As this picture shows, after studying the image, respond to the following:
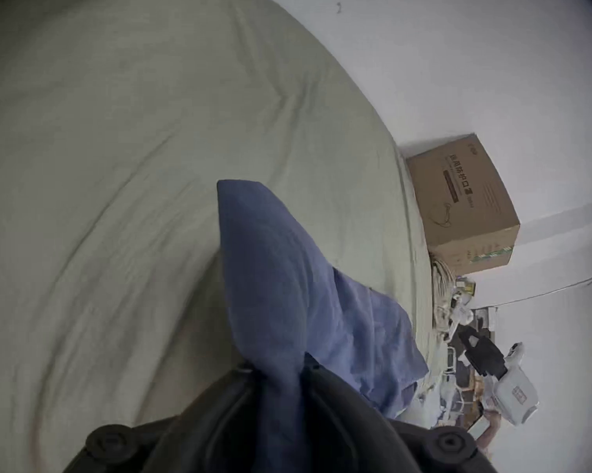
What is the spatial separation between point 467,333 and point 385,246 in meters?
0.236

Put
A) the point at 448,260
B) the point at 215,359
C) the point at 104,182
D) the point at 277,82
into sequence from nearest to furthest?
the point at 104,182, the point at 215,359, the point at 277,82, the point at 448,260

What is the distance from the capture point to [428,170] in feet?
3.611

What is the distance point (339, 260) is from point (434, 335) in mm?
778

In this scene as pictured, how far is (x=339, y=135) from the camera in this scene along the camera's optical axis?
0.409 m

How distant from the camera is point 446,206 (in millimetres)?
954

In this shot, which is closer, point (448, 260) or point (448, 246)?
point (448, 246)

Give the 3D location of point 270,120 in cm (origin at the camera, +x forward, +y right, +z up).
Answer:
(25.0, -2.9, 14.3)

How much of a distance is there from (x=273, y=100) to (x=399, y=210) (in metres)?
0.507

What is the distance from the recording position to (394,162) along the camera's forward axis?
83.0cm

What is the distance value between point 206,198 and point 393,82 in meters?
1.088

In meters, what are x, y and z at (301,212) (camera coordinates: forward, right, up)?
(0.243, 0.006, 0.026)

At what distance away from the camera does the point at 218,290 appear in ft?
0.481

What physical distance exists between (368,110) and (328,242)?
2.592ft

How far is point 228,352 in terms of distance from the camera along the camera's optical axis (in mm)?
137

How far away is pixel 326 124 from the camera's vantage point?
0.380 meters

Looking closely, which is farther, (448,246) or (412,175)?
(412,175)

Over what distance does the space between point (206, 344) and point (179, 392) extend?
38 mm

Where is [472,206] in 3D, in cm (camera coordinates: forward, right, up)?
(85.5, 84.7, 16.6)

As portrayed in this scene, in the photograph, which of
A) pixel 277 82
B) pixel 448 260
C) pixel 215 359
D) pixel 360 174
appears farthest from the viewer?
pixel 448 260

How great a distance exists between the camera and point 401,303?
435 mm

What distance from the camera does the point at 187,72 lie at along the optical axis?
17.2 cm

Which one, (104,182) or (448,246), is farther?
(448,246)
